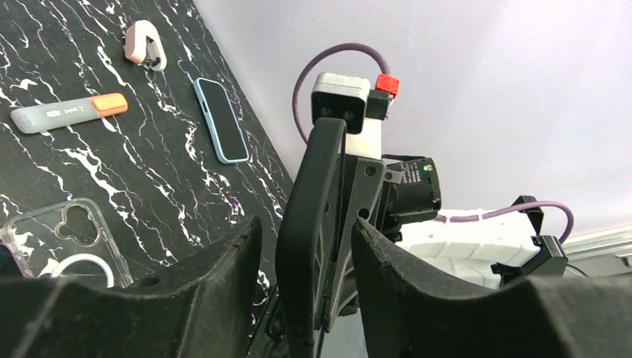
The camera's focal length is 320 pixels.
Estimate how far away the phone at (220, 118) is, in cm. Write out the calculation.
True span ≈ 15.6 cm
Opposite edges: (207, 79), (236, 163)
Span in pixels = sqrt((236 - 207)^2 + (163 - 79)^2) = 89 px
Depth = focal length * true span / span in pixels = 320 * 15.6 / 89 = 56.1 cm
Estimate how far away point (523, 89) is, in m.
0.591
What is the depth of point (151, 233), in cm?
37.1
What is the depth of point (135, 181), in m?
0.375
